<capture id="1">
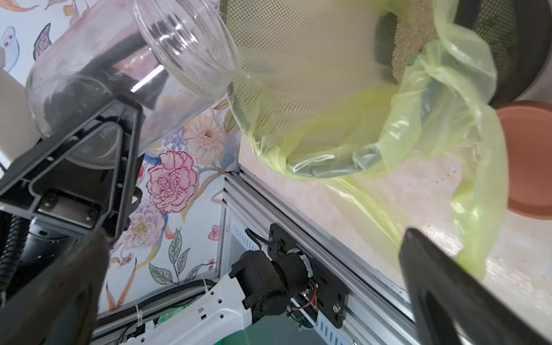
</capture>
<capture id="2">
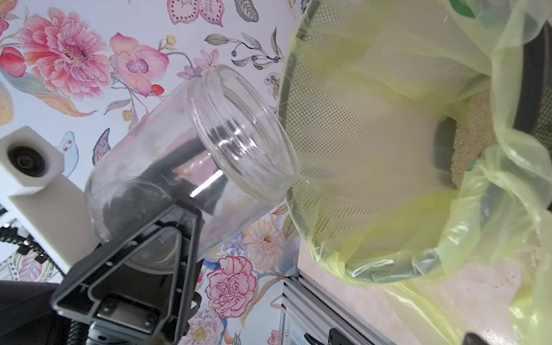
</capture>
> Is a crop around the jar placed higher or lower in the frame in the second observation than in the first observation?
lower
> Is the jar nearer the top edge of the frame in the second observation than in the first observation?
no
